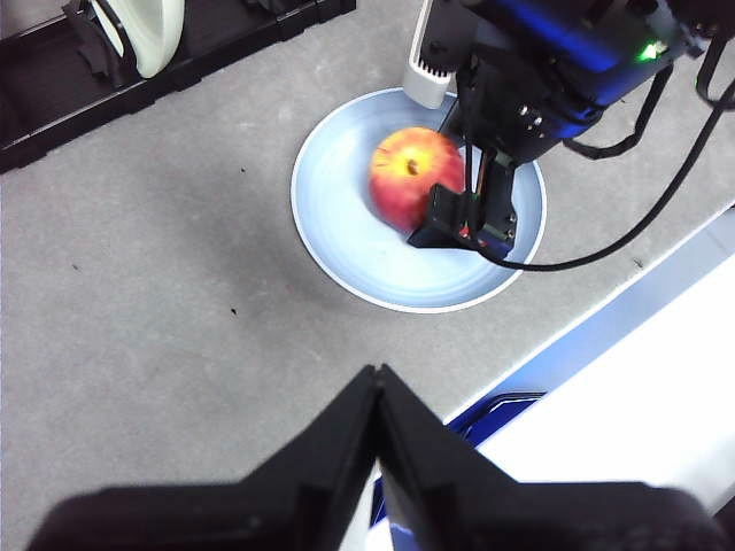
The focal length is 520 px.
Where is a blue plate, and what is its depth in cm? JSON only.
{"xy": [369, 257], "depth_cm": 40.5}
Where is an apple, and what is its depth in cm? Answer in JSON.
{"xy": [415, 160], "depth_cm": 39.2}
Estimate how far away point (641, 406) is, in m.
0.38
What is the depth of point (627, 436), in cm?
36.7
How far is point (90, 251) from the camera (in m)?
0.40
